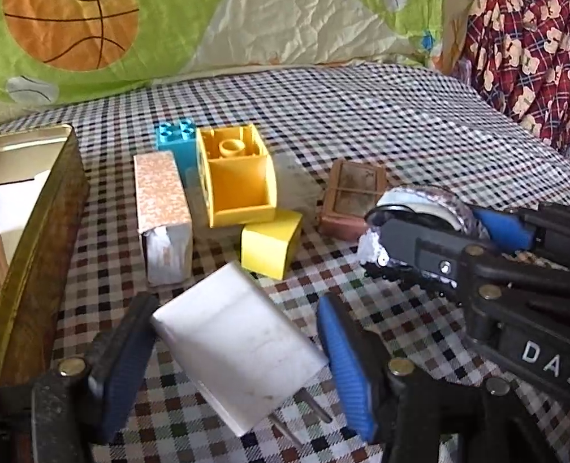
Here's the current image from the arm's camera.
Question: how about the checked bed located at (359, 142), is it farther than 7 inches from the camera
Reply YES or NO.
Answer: YES.

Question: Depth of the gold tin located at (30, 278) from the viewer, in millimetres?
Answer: 123 millimetres.

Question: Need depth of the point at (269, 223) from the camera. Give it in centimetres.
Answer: 17.8 centimetres.

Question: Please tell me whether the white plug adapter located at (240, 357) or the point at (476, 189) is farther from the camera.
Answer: The point at (476, 189).

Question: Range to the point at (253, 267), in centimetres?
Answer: 18.7 centimetres.

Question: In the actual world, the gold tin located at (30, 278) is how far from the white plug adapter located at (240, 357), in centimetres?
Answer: 10.4 centimetres.

